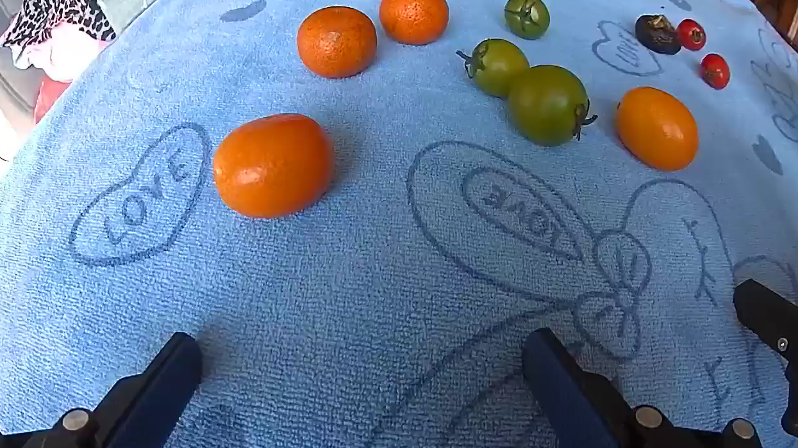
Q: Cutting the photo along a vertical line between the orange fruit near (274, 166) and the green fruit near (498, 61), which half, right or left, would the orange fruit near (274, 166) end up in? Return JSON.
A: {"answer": "left"}
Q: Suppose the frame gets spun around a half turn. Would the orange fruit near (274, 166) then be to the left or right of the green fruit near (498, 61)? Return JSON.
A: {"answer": "right"}
